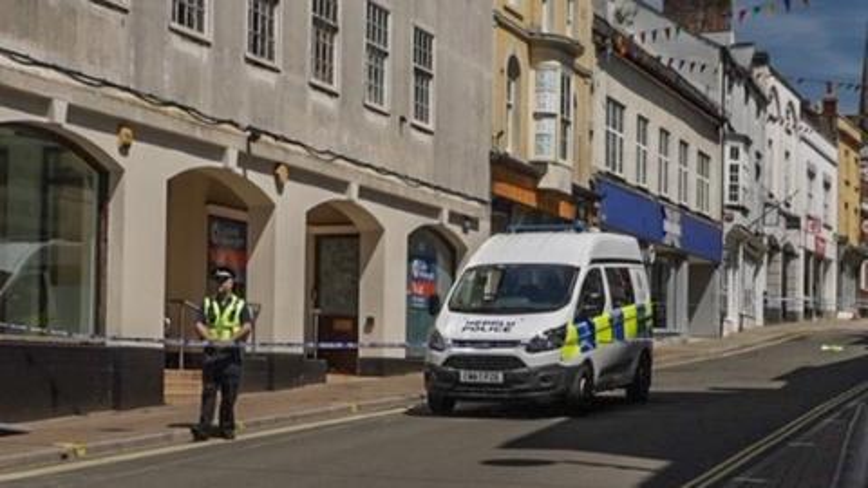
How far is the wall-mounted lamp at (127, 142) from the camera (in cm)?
1746.9
